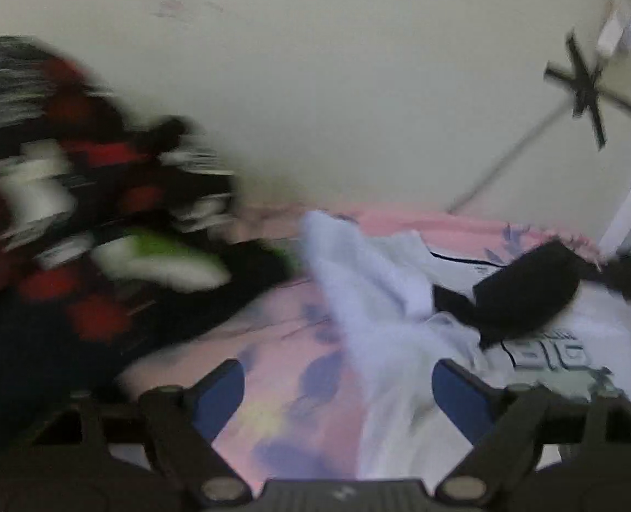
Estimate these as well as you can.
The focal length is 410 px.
Prompt: please estimate depth for the surface at <234, 187>
Roughly is fine.
Response: 0.31 m

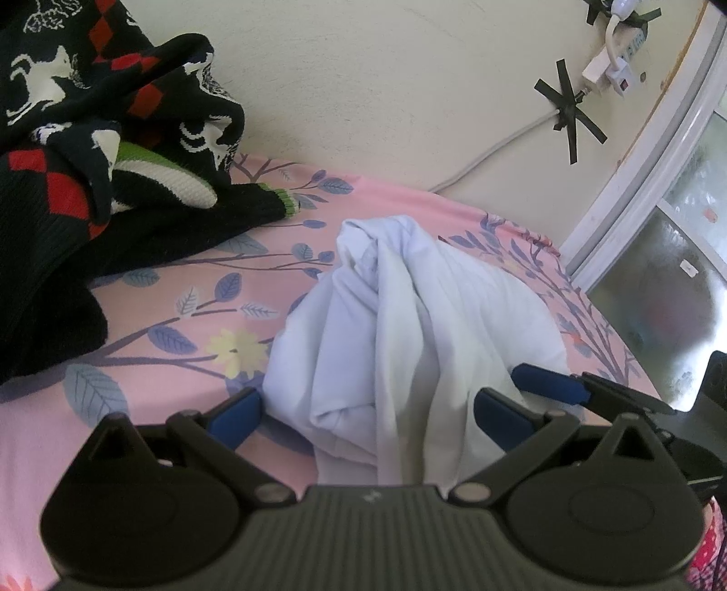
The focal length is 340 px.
Prompt: please estimate depth for the surface at <405, 232>
Roughly is fine.
Response: 0.18 m

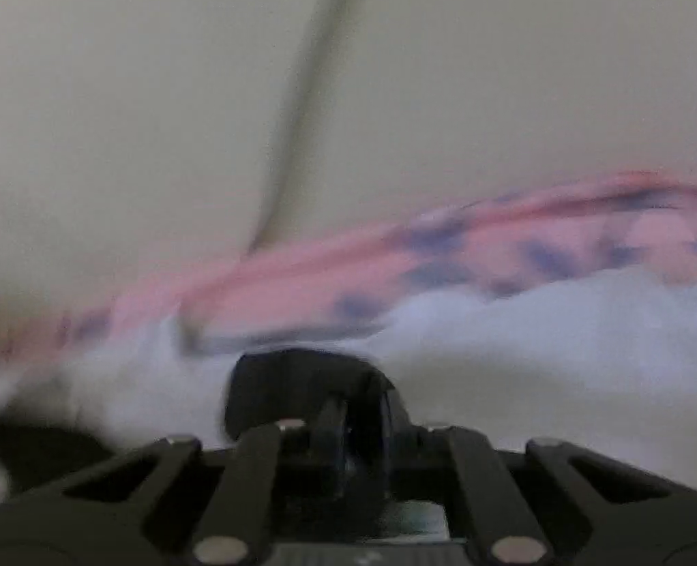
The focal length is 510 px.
Prompt: please estimate depth for the surface at <268, 307>
Roughly is fine.
Response: 0.38 m

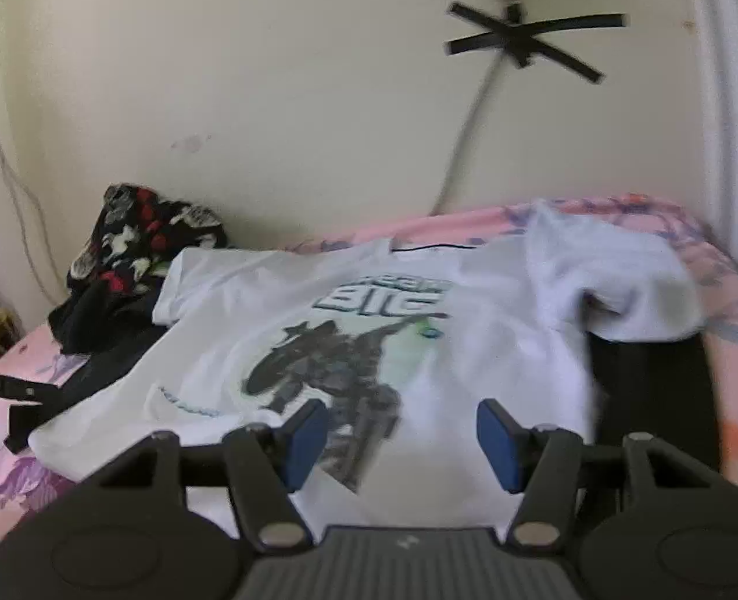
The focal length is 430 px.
Prompt: please estimate depth for the surface at <315, 155>
Roughly is fine.
Response: 0.61 m

